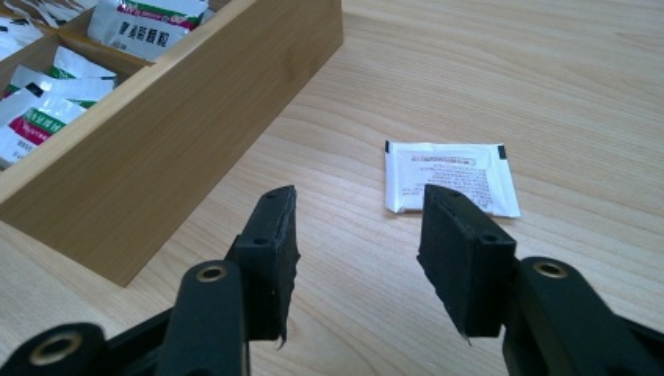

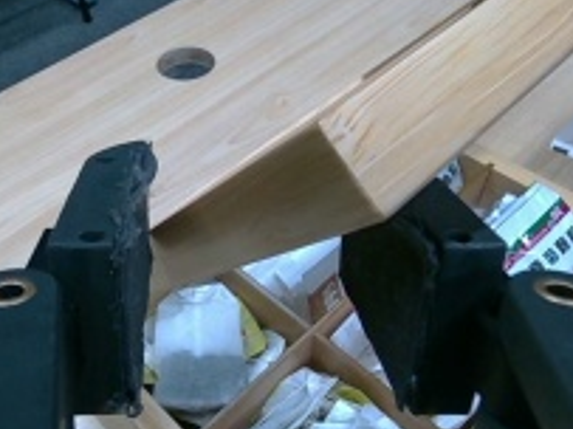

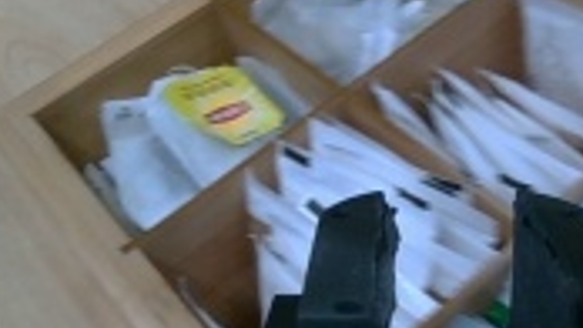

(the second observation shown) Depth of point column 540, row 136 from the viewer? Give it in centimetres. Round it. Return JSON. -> {"value_cm": 46}
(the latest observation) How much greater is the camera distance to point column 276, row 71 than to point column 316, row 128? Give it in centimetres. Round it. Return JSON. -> {"value_cm": 4}
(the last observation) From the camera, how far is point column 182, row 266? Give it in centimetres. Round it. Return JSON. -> {"value_cm": 20}
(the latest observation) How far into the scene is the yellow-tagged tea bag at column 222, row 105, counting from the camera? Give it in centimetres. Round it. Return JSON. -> {"value_cm": 23}
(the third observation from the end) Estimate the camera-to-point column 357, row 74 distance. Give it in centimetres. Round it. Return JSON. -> {"value_cm": 25}
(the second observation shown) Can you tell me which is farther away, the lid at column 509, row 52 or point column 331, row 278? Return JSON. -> {"value": "point column 331, row 278"}
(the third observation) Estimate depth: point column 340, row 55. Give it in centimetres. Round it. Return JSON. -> {"value_cm": 22}
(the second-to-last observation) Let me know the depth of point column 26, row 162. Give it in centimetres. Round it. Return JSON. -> {"value_cm": 43}
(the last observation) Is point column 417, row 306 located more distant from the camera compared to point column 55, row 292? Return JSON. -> {"value": false}
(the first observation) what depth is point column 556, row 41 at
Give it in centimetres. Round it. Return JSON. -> {"value_cm": 25}
